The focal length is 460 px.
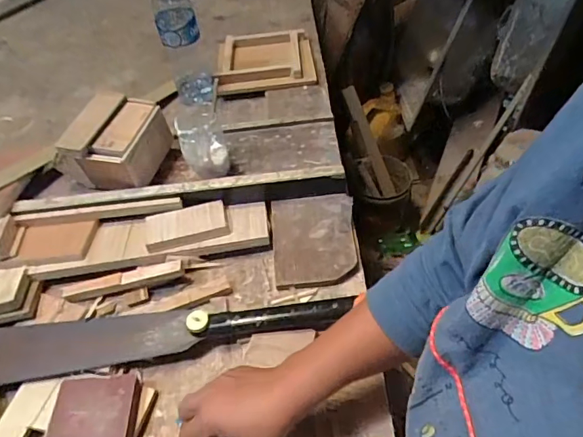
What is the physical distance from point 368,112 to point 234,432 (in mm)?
1130

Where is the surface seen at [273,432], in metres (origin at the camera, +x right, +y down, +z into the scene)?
(-0.016, 0.189, 0.420)

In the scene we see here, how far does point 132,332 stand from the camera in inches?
21.95

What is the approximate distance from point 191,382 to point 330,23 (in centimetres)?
99.4

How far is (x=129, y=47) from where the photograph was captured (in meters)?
1.020

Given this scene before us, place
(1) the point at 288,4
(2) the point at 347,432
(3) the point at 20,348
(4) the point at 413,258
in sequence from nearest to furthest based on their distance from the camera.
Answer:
(4) the point at 413,258, (2) the point at 347,432, (3) the point at 20,348, (1) the point at 288,4

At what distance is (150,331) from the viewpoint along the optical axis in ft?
1.822

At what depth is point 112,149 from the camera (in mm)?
631

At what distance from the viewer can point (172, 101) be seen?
855 mm

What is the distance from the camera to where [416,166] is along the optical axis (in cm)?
148.0

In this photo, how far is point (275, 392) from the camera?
421 mm

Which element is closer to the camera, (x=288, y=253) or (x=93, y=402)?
(x=93, y=402)

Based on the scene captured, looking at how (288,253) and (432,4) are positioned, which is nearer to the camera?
(288,253)

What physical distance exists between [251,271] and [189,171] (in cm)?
19.6

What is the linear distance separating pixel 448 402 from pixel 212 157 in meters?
0.476

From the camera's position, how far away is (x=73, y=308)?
59.5 cm

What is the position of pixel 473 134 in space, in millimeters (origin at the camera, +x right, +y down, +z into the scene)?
(564, -262, 1423)

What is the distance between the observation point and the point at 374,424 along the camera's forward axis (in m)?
0.493

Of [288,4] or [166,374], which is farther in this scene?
[288,4]

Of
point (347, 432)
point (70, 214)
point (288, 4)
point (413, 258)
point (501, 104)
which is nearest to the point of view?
point (413, 258)

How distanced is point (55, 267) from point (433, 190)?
1116mm

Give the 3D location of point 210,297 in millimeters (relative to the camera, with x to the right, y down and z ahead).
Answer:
(-102, 99, 588)

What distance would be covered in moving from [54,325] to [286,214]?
324mm
